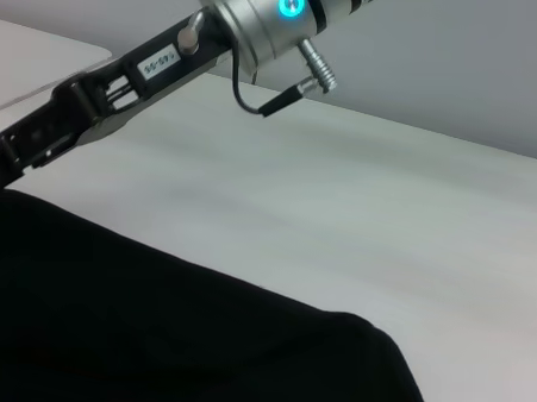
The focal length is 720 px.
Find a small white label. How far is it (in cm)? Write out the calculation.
Position in the image: (162, 60)
Edge pixels: (140, 73), (177, 51)
Size in pixels = √((177 - 140)² + (73 - 51)²) = 43 px
Real size ≈ 2.5 cm
Distance from the camera = focal length · real size / size in pixels = 720 · 2.5 / 43 = 41.9 cm
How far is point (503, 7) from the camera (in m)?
0.815
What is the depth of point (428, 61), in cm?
84.8
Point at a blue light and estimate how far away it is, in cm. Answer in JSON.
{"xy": [292, 2], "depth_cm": 41.2}
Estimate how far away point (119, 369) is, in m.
0.352
